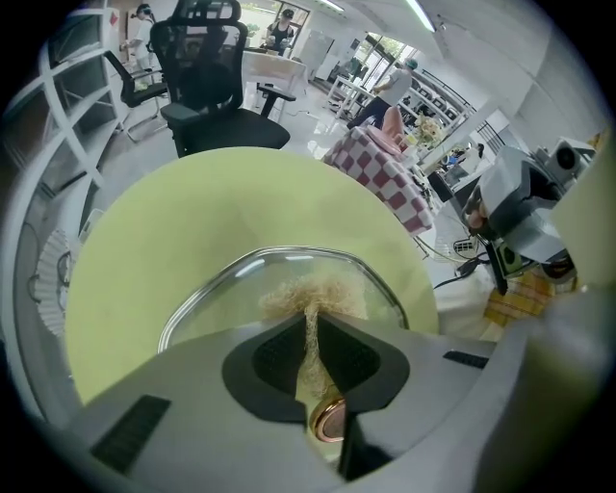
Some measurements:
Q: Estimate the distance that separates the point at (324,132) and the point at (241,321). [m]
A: roughly 2.633 m
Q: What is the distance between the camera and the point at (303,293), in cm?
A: roughly 11.6 cm
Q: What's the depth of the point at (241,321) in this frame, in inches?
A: roughly 4.7 in
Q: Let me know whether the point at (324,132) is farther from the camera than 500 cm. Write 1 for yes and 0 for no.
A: 0
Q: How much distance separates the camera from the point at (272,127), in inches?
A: roughly 27.9 in
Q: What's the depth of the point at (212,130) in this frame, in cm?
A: roughly 54.4 cm
